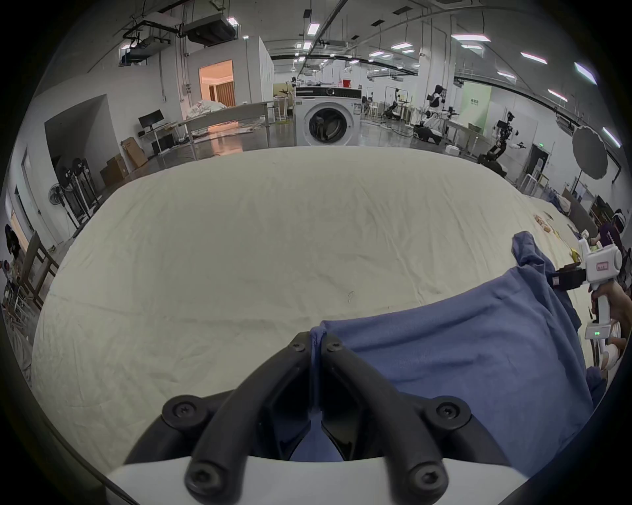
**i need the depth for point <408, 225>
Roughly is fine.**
It's 29 centimetres away.

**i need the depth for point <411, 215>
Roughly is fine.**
It's 31 centimetres away.

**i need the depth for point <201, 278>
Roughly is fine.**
It's 21 centimetres away.

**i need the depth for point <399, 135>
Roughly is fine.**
It's 360 centimetres away.

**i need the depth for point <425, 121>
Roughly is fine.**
It's 320 centimetres away.

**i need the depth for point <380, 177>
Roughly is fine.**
It's 41 centimetres away.

